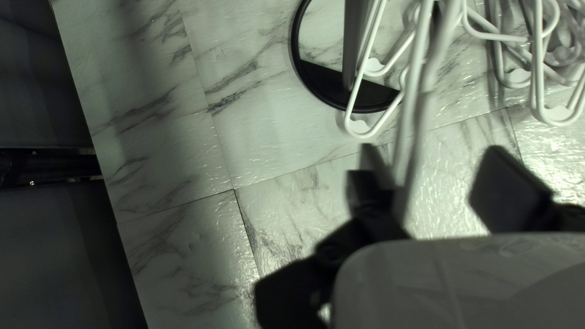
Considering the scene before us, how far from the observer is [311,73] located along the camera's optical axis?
0.370 m

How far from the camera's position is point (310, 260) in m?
0.106

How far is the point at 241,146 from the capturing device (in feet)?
1.272

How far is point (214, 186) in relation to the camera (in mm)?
393

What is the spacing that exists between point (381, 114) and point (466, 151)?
9.8cm

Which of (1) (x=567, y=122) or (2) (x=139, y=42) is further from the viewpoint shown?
(2) (x=139, y=42)

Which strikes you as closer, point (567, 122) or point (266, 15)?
point (567, 122)

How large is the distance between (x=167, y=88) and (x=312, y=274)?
35.9 cm

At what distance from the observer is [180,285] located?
1.322ft

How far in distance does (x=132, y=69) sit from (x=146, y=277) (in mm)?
252

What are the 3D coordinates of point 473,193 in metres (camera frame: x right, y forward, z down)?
(0.086, 0.159, 0.009)

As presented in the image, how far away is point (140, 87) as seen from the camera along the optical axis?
0.402 m

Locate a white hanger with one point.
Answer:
[421,98]

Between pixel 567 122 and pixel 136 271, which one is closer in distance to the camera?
pixel 567 122

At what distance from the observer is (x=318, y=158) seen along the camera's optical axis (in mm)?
376

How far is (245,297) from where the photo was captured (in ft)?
1.289

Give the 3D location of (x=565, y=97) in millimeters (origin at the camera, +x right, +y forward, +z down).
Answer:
(276, 338, -77)

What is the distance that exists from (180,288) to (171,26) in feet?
1.021
